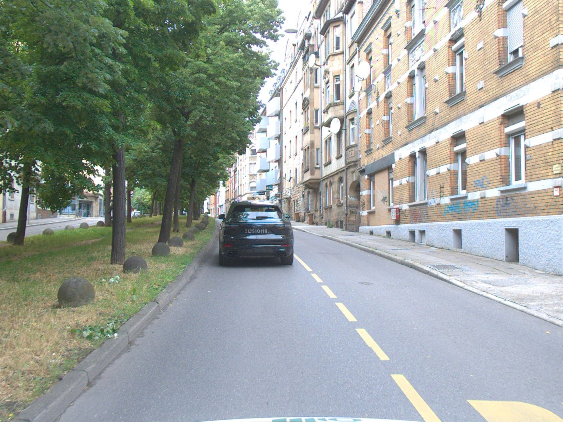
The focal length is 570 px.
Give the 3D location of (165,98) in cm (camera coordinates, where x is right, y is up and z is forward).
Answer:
(-307, 285, 1508)

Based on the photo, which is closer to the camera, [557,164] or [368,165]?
[557,164]

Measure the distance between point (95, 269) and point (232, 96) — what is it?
6.71 m

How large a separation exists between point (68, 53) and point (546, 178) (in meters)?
11.0

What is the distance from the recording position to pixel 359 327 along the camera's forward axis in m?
7.42

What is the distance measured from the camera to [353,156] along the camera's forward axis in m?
34.1

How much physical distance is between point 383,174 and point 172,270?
1890 centimetres

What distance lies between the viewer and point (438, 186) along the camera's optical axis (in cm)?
2079

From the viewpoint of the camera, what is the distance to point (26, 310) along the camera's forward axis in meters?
7.53

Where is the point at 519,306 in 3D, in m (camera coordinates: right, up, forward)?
(4.02, -1.53, 9.54)

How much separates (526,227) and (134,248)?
37.2 feet

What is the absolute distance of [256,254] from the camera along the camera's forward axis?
13.9 metres

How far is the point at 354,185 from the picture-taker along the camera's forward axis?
3571cm

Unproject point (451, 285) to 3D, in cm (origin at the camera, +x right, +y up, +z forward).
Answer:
(366, -152, 1219)

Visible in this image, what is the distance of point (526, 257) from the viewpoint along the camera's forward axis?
1456 centimetres

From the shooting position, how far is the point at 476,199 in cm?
1763

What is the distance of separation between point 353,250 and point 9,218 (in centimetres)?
3520

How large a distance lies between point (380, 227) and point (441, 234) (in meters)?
8.22

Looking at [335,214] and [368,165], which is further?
[335,214]

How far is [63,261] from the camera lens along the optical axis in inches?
532

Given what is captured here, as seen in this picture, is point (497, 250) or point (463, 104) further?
point (463, 104)

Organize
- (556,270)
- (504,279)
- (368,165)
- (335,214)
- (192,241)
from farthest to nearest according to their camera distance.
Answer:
1. (335,214)
2. (368,165)
3. (192,241)
4. (556,270)
5. (504,279)

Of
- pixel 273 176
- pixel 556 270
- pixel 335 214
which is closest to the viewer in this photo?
pixel 556 270
